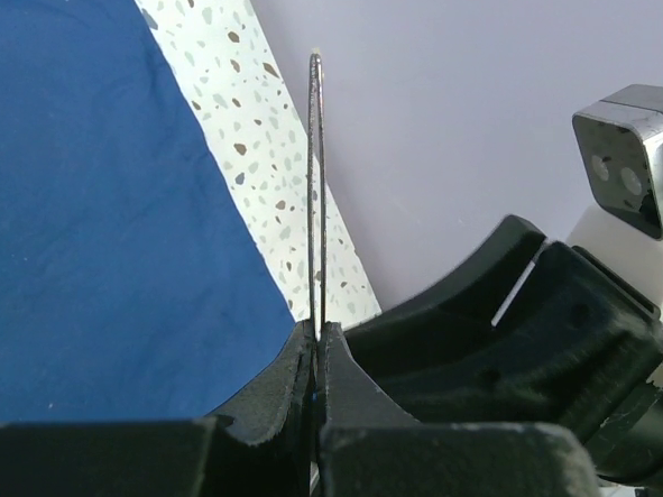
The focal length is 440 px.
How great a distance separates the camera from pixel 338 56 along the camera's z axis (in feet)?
2.007

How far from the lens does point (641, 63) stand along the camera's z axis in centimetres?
47.2

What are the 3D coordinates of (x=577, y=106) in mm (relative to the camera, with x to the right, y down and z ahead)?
(297, -172, 517)

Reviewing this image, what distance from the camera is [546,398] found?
0.437 ft

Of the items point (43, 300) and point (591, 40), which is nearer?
point (43, 300)

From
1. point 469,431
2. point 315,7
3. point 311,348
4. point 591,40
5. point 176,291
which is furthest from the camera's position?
point 315,7

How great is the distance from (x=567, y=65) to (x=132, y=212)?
501 millimetres

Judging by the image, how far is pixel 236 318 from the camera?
467mm

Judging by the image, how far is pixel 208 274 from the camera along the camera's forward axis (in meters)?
0.445

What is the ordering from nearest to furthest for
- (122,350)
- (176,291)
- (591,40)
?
(122,350), (176,291), (591,40)

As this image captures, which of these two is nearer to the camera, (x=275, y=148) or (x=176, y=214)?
(x=176, y=214)

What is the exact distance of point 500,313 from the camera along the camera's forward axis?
0.185 meters

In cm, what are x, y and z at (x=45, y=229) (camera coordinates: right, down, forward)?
(-21.6, -1.4, 33.3)

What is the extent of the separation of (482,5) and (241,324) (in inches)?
18.26

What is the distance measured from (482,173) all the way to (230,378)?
42.3 centimetres

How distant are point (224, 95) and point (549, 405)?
19.37 inches

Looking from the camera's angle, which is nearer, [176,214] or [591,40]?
[176,214]

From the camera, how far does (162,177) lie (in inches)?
16.62

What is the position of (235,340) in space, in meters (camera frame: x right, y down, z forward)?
(-0.101, 0.097, 0.461)

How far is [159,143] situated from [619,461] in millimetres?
424

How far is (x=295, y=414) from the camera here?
0.076 meters

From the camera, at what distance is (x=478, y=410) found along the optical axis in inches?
5.43

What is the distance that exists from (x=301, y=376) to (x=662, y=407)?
143mm
